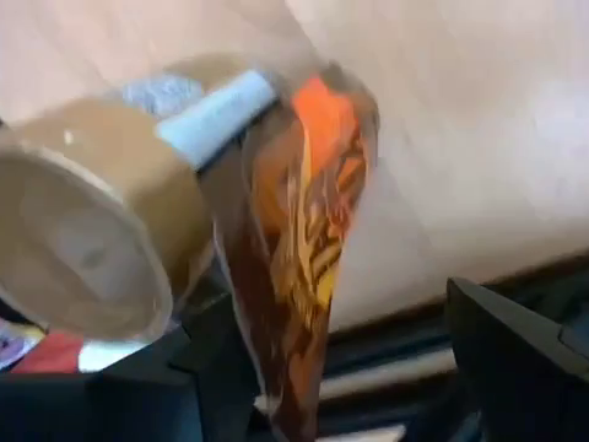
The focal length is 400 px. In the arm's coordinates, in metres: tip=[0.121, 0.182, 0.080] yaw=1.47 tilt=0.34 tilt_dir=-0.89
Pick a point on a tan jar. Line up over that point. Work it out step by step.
Tan jar: pixel (81, 246)
Going straight down, the gripper lands at: (391, 161)
Gap right in the picture ≈ -0.061 m
Gap up in the picture ≈ 0.022 m (as if seen from straight overhead; perspective puts the point's pixel below the landing spot)
Picture right, in the arm's axes = (cos(yaw), sin(yaw)) = (cos(1.47), sin(1.47)) = (0.101, 0.995)
Picture up, in the arm's axes = (-sin(yaw), cos(yaw)) = (-0.995, 0.101)
Move = gap right × picture right + gap up × picture up = -0.061 × (0.101, 0.995) + 0.022 × (-0.995, 0.101) = (-0.028, -0.058) m
New position = tip + move = (0.121, 0.182) + (-0.028, -0.058) = (0.093, 0.124) m
Length of the move = √((-0.028)² + (-0.058)²) = 0.064 m
Lined up to begin with (within 0.02 m)? 0.064 ≥ 0.02, so no
